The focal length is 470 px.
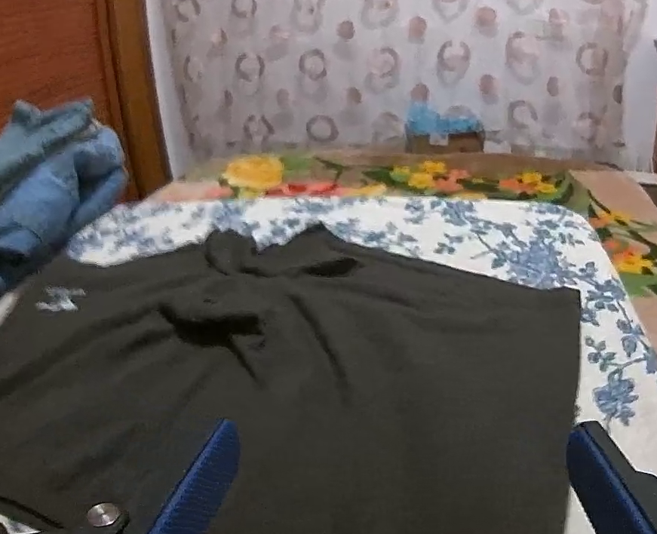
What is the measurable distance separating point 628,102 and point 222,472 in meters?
2.265

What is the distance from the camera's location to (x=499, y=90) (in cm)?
187.4

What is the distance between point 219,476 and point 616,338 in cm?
23.3

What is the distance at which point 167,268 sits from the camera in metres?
0.379

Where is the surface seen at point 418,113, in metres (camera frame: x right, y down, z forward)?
(0.388, -0.697, 1.997)

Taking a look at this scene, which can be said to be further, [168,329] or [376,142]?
[376,142]

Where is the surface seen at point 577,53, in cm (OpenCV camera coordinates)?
(104.1, -95.7, 166.5)

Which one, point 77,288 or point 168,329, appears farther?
point 77,288

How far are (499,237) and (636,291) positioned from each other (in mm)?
534

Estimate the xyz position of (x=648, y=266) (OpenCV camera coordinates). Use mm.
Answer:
(626, -9, 762)

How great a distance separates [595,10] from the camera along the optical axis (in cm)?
154.1

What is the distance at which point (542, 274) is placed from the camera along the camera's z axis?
11.99 inches

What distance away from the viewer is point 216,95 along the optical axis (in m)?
2.231

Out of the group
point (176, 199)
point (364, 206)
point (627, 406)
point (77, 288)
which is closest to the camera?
point (627, 406)

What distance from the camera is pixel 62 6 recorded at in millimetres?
1019

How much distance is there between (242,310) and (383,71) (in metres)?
1.963

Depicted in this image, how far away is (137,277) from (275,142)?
201.4 cm

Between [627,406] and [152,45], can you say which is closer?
[627,406]

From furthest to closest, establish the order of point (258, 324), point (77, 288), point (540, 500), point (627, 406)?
point (77, 288) → point (258, 324) → point (627, 406) → point (540, 500)

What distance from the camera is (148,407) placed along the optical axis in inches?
9.21

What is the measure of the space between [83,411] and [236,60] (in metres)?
2.200

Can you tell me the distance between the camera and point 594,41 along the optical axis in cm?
160.6

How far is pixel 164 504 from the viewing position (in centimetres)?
7.5
